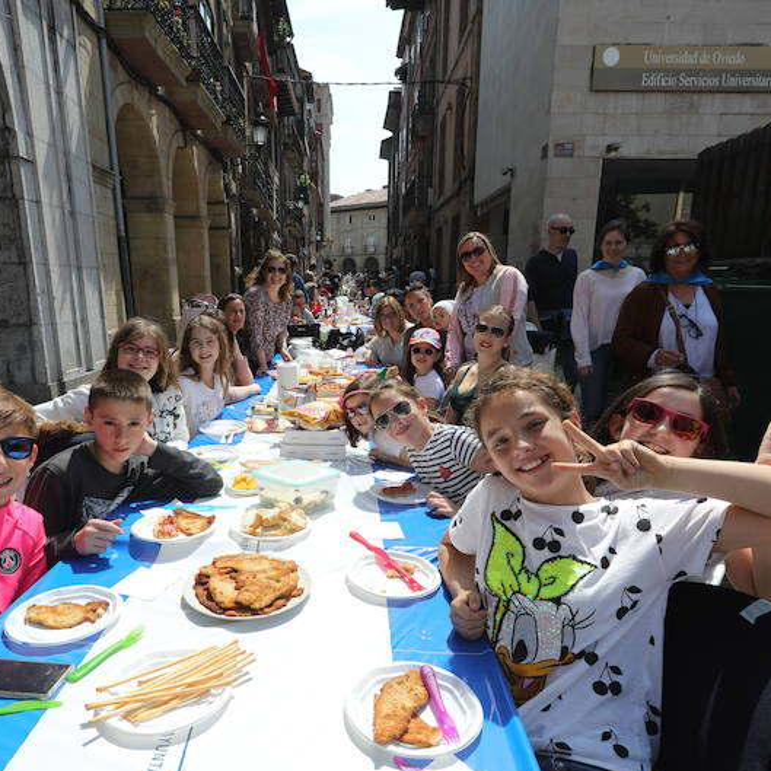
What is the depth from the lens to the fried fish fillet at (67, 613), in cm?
182.1
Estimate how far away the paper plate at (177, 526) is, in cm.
248.8
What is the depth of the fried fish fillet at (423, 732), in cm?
137.0
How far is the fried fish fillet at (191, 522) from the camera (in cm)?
253.6
